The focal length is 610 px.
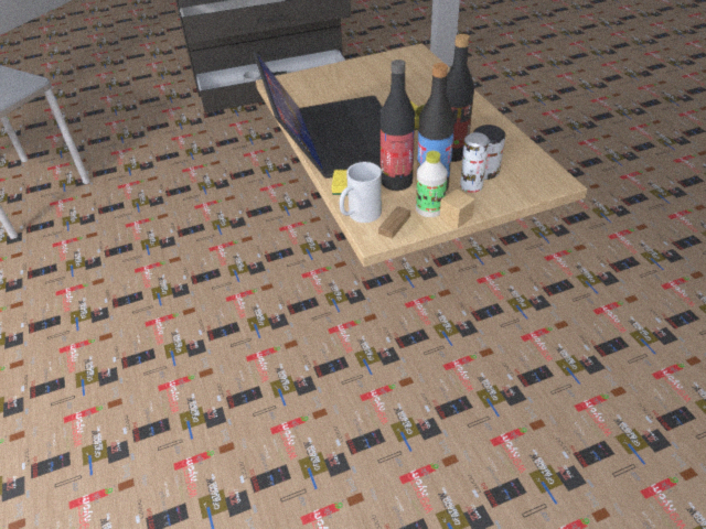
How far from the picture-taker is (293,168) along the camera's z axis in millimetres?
2585

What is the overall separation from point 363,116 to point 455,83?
0.348m

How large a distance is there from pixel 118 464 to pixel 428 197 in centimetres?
109.6

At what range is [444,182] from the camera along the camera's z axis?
1.306 m

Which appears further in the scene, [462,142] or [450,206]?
[462,142]

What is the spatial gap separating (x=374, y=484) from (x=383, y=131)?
2.924 feet

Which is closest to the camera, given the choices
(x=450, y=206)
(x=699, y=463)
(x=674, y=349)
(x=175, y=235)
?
(x=450, y=206)

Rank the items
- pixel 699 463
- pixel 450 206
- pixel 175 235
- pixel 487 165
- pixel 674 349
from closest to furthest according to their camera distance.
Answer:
pixel 450 206 < pixel 487 165 < pixel 699 463 < pixel 674 349 < pixel 175 235

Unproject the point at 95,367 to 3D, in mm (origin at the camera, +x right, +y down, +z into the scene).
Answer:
(-793, 318, 1875)

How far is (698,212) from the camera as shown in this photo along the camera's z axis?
2.278m

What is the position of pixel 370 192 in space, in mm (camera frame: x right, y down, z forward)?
(36, -154, 1299)

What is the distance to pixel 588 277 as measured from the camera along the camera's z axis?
2.063m

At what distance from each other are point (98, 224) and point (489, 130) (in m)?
1.631

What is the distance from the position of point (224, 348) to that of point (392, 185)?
82.4 centimetres

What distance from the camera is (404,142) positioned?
134.2 cm

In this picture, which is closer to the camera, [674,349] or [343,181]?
[343,181]

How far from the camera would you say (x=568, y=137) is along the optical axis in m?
2.668

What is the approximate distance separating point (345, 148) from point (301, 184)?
97.1 cm

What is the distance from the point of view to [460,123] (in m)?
1.433

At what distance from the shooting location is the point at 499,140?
137.6cm

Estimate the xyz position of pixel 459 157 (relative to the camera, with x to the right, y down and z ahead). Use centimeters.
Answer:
(26.2, -26.5, 150.0)

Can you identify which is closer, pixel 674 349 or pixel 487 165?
pixel 487 165

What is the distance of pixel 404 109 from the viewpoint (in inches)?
51.03
